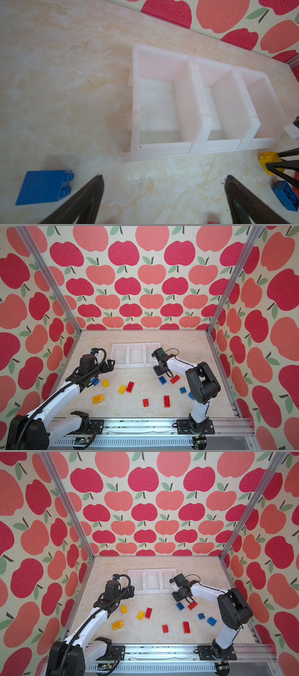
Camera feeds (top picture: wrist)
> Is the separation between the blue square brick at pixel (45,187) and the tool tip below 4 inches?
No
